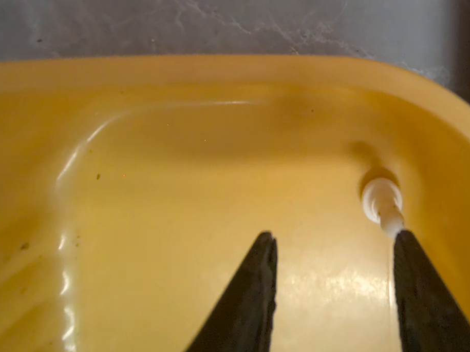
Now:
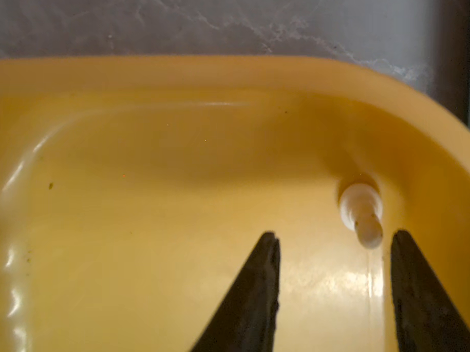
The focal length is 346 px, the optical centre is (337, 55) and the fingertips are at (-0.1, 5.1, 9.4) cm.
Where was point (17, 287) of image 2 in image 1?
[67, 269]
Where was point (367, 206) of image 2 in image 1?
[388, 198]
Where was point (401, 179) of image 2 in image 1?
[422, 173]
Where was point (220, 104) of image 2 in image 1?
[252, 102]
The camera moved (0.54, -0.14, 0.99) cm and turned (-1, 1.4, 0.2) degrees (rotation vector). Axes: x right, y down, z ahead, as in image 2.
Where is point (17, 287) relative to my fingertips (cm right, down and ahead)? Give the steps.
Same point in image 1: (67, 269)
Lens distortion: small
Without the rotation = (67, 269) rotated by (1, -1.4, -0.2) degrees = (57, 266)
Disparity in x = 57 - 17 = 40 px
Pixels from centre = 57 - 337 = -280 px
Depth = (focal length · move right - pixels from centre · move ahead) / disparity = (346 · 0.54 - (-280) · 0.99) / 40 = (186.84 - (-277.2)) / 40 = 464.04 / 40 = 11.6 cm
Right of the camera ≈ -10.7 cm
Down from the camera ≈ 7.3 cm
Offset = (right, down, depth) - fingertips = (-10.7, 7.3, 11.6) - (-0.1, 5.1, 9.4) = (-10.6, 2.2, 2.2) cm
Is that point where the fingertips would close? no
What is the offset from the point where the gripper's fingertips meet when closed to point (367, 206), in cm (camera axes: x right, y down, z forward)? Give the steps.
Same point in image 1: (388, 198)
Lens distortion: small
Without the rotation = (388, 198) rotated by (1, -1.4, -0.2) degrees = (380, 190)
Disparity in y = 190 - 206 = -16 px
Pixels from centre = 190 - 55 = 135 px
Depth = (focal length · move down - pixels from centre · move ahead) / disparity = (346 · (-0.14) - 135 · 0.99) / (-16) = (-48.44 - 133.65) / (-16) = -182.09 / (-16) = 11.4 cm
Right of the camera ≈ 1.0 cm
Down from the camera ≈ 4.7 cm
Offset = (right, down, depth) - fingertips = (1.0, 4.7, 11.4) - (-0.1, 5.1, 9.4) = (1.1, -0.4, 2.0) cm
Is that point where the fingertips would close? no
